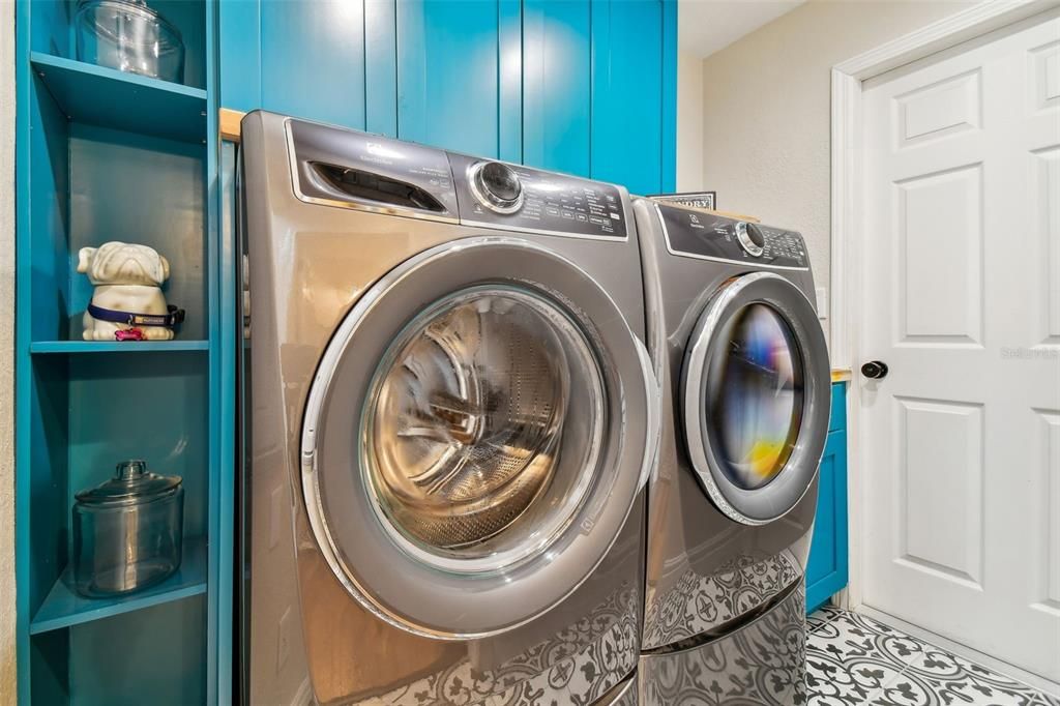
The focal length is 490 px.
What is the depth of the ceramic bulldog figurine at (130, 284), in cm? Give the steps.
Opposite edges: (82, 318), (184, 317)
Real size ≈ 18.7 cm
Apparent size = √((184 - 82)² + (318 - 317)²) = 102 px
Depth = focal length · real size / apparent size = 490 · 18.7 / 102 = 89.8 cm
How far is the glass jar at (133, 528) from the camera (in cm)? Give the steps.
Opposite edges: (127, 460), (127, 594)
Real size ≈ 24.4 cm
Apparent size = 594 - 460 = 134 px
Depth = focal length · real size / apparent size = 490 · 24.4 / 134 = 89.2 cm
